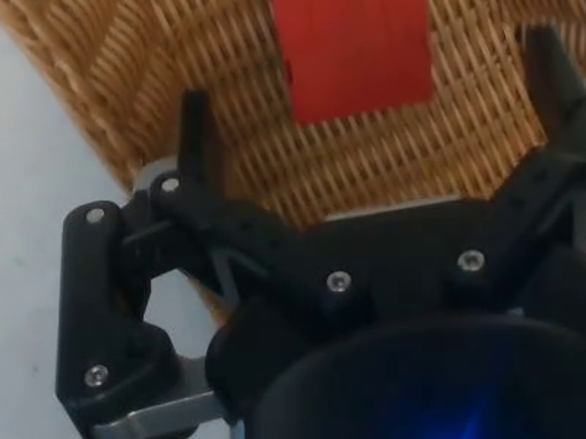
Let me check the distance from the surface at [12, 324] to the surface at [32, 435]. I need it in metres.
0.080 metres
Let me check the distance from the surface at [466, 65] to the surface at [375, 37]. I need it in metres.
0.082 metres
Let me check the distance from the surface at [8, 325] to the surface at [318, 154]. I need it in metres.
0.185 metres
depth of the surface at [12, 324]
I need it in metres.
0.443 metres
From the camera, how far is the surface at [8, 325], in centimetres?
44.3 centimetres
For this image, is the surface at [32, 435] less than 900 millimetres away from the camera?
Yes
